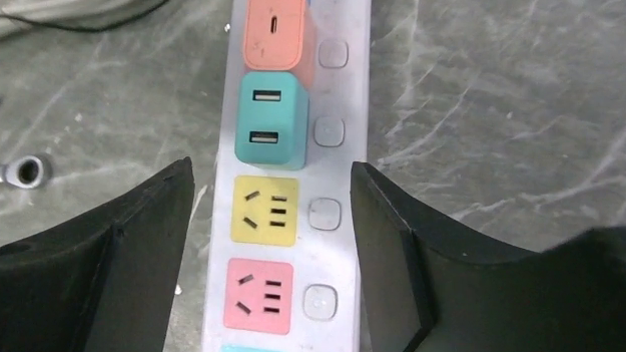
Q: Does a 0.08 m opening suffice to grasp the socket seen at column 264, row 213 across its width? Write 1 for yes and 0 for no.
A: 1
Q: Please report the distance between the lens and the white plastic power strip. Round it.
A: Approximately 0.21 m.
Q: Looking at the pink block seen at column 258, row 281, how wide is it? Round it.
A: I'd put it at 0.03 m.
